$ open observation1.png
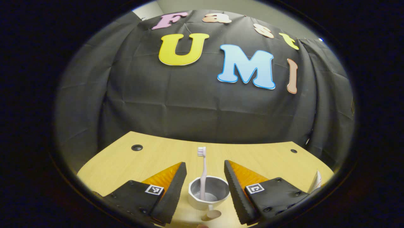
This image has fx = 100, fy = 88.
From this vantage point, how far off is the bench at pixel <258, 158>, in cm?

33.5

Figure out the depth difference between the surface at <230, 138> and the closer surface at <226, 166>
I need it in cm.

49.1

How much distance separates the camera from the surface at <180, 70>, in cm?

51.6

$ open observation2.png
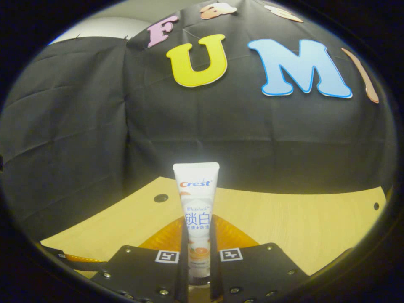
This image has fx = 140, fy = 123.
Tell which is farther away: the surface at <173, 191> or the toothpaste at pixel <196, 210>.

surface at <173, 191>

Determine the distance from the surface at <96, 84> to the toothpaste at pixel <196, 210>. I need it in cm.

99.4

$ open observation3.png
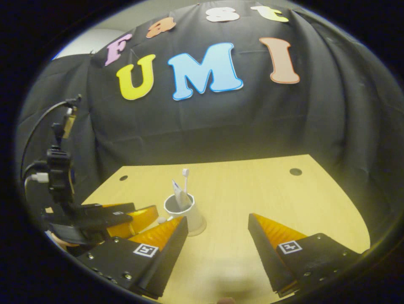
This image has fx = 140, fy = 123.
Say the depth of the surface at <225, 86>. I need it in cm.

56.2

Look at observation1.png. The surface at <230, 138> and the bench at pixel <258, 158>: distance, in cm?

27.6

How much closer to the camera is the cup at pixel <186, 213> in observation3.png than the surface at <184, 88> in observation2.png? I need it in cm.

30.0

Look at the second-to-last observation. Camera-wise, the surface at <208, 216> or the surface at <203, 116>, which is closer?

surface at <208, 216>

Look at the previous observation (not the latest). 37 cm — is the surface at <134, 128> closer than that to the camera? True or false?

false

